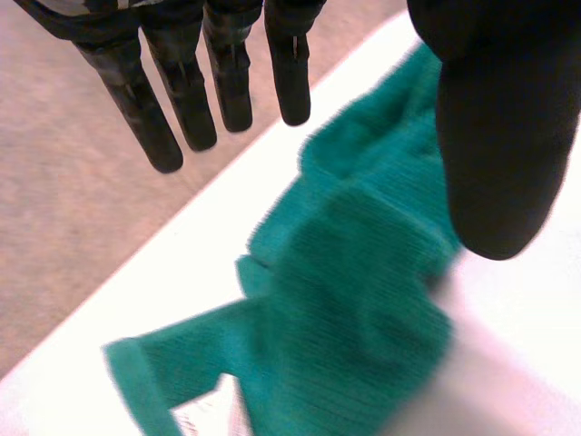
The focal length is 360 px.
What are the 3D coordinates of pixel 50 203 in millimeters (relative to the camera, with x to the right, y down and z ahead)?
(-405, -29, 594)

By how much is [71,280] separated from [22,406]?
22.9cm

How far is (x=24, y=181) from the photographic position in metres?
0.572

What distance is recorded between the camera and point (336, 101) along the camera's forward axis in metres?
0.613

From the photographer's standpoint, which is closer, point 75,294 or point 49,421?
point 49,421

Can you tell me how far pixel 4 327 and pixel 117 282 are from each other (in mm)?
198

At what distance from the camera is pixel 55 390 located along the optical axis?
16.36 inches

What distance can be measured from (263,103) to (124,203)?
1.150 feet

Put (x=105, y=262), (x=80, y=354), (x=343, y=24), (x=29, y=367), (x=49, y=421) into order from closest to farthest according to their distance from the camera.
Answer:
(x=49, y=421) < (x=80, y=354) < (x=29, y=367) < (x=105, y=262) < (x=343, y=24)

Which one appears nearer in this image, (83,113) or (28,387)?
(28,387)

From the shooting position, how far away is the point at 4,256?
57.2cm

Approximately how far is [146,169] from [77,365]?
36.0 centimetres

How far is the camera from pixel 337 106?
0.584m

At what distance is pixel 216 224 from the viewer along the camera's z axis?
505 millimetres

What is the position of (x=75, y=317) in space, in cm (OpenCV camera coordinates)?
(-36.5, 16.3, 59.8)

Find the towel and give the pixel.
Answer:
[355,300]

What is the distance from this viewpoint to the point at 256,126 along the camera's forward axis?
2.500 ft

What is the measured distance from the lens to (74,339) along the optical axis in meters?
0.514

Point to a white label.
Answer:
(204, 417)
